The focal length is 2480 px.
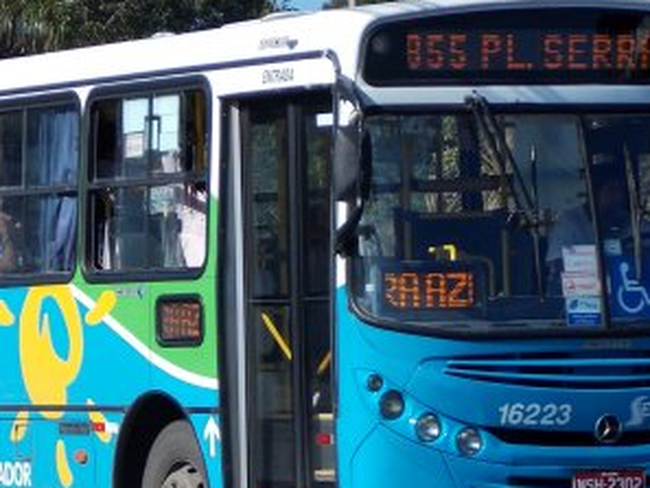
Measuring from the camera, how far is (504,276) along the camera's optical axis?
484 inches

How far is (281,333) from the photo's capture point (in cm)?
1293

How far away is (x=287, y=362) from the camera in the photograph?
12900mm

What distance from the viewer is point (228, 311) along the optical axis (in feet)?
43.0

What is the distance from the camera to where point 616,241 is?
493 inches

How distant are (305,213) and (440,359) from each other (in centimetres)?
120

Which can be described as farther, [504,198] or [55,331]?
[55,331]

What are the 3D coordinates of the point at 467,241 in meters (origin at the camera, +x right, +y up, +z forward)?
(0.70, 0.01, 12.28)

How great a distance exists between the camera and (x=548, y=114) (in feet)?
41.5

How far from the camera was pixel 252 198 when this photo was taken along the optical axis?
1311cm

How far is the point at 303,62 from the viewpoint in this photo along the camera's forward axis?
12.7 metres

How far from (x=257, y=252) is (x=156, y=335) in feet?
3.00

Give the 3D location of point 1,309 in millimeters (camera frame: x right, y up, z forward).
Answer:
(-1979, -402, 15069)

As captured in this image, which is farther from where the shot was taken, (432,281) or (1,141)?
(1,141)

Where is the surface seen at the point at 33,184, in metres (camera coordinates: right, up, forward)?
(-1.75, 0.36, 14.83)

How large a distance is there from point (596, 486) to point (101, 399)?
3215 mm

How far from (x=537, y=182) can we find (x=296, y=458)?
1886mm

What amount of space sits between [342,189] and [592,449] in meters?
1.79

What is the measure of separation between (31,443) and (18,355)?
0.54 m

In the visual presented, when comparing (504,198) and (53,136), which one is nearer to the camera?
(504,198)

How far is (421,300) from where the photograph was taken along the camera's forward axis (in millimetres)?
12259
